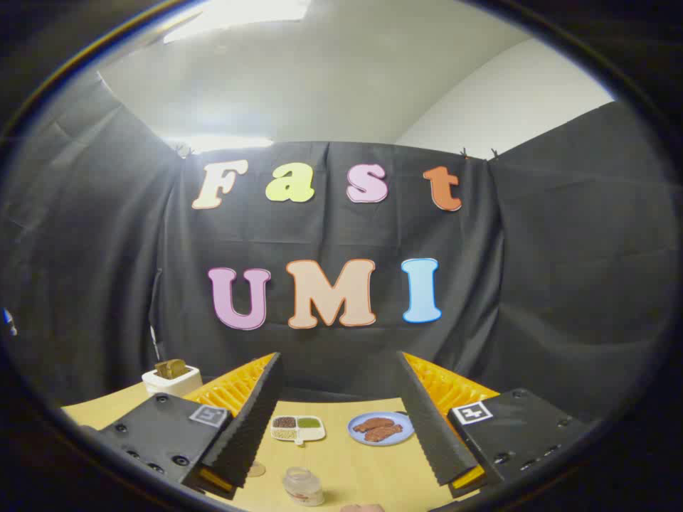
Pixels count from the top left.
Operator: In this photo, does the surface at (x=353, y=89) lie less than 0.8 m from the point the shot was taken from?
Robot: no
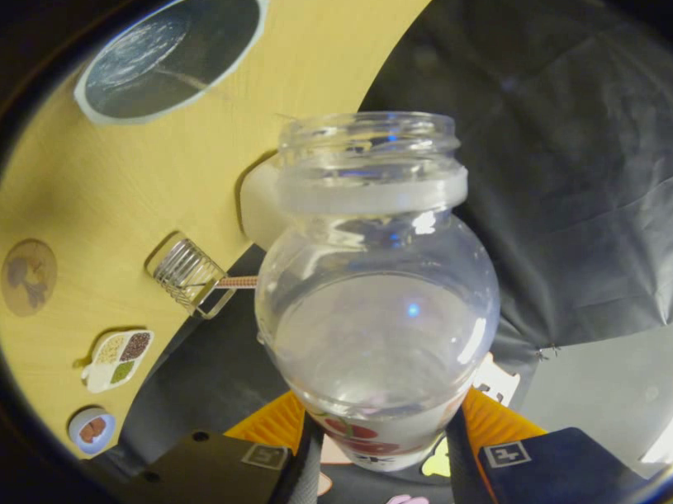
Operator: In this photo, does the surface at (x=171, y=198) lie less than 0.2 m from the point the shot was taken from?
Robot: no
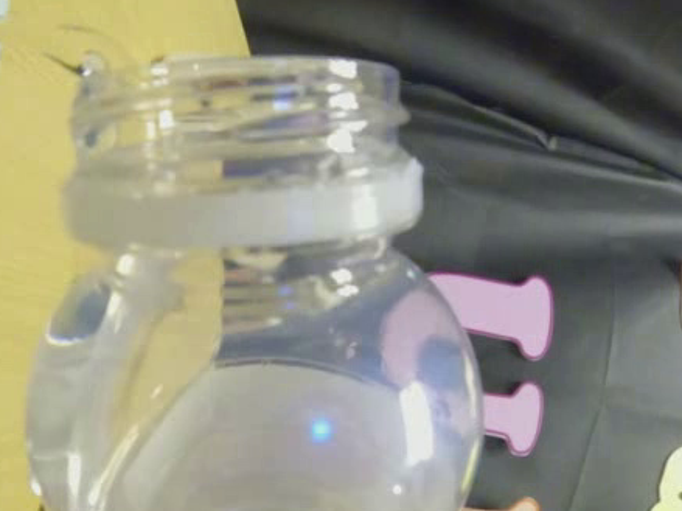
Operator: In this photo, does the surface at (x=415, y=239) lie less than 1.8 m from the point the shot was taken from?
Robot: yes
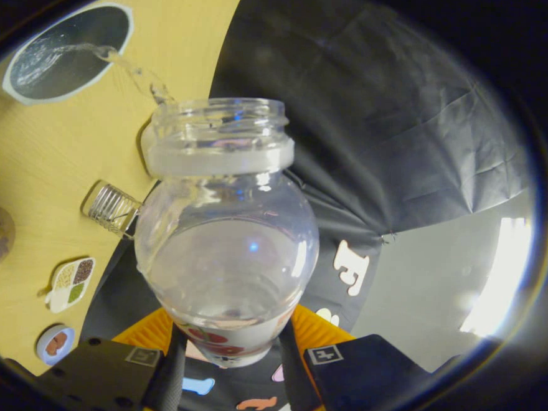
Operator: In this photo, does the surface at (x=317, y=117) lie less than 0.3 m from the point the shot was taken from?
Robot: no
